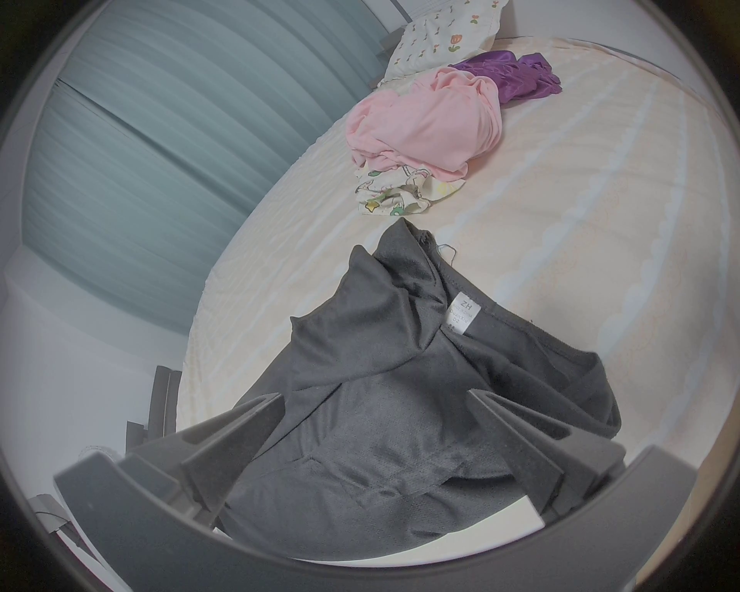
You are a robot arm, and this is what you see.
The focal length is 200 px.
Question: what is distance of the point at (365, 206) to the camera
In centimeters, please. Digits only.
Answer: 26

Question: what is distance of the point at (413, 326) to the camera
In centimeters, please. Digits only.
Answer: 14

Question: what is distance of the point at (528, 294) to the camera
In centimeters, please. Digits only.
Answer: 12

